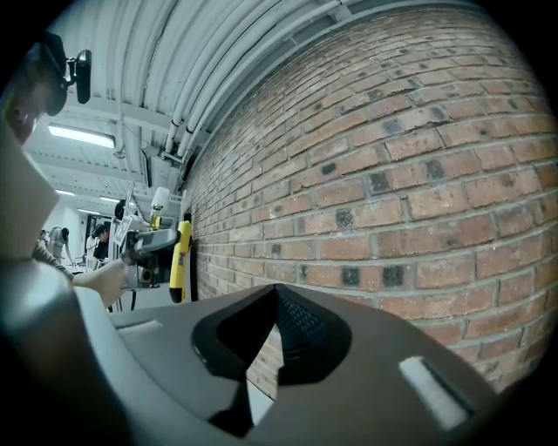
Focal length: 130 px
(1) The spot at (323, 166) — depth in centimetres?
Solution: 29.8 centimetres
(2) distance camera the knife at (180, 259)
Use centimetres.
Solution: 19.4 centimetres
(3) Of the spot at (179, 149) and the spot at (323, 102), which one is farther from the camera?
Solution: the spot at (179, 149)
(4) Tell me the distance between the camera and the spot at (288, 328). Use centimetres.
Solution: 7.8 centimetres
